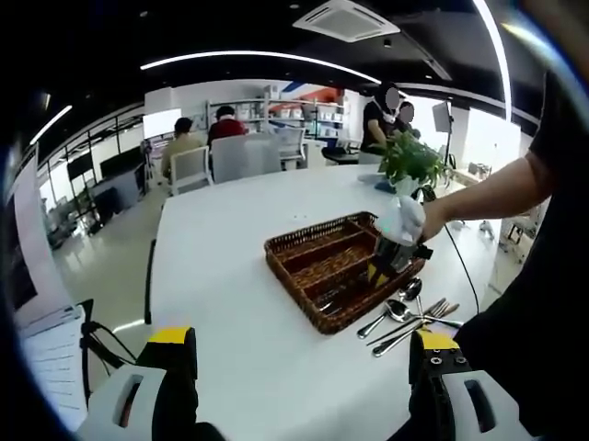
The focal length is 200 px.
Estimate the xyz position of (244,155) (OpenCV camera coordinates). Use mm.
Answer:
(-394, -527, 1142)

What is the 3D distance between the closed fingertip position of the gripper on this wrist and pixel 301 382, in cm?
19.0

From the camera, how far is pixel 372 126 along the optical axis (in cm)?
150.7

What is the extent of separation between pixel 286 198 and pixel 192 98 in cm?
516.3

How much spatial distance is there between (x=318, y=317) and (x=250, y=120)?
5708mm

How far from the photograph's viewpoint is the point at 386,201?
0.823 meters

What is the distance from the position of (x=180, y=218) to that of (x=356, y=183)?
881 mm

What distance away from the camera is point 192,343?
0.278ft

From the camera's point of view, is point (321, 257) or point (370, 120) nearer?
point (321, 257)

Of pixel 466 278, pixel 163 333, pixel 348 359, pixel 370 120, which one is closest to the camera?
pixel 163 333

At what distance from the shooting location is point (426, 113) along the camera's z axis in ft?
13.327

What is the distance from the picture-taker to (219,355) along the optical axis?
0.809 feet

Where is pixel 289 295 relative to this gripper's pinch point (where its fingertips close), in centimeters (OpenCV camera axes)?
(-2.8, 6.6, 24.7)

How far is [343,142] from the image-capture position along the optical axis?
15.654ft

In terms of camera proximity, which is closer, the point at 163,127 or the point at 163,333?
the point at 163,333

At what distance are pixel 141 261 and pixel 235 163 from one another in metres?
1.588

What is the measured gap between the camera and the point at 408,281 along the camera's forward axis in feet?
1.286

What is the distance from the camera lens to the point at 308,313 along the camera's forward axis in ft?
1.044

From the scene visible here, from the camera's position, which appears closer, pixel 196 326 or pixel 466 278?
pixel 196 326

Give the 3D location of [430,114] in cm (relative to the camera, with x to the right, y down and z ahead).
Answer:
(369.0, -360.6, 396.7)

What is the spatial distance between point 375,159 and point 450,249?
1362mm

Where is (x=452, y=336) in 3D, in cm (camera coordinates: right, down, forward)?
(29.6, 20.1, 26.6)

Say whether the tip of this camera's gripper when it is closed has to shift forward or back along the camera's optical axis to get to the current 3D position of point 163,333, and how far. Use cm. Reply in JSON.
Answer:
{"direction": "back", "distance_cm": 4.7}

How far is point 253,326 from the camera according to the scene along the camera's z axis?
30.3 cm

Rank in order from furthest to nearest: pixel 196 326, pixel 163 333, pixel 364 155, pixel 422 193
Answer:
pixel 364 155, pixel 422 193, pixel 196 326, pixel 163 333

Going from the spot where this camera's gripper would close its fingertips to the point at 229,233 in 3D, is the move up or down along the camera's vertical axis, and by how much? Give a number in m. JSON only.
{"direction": "up", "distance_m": 0.059}

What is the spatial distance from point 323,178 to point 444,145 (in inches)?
70.41
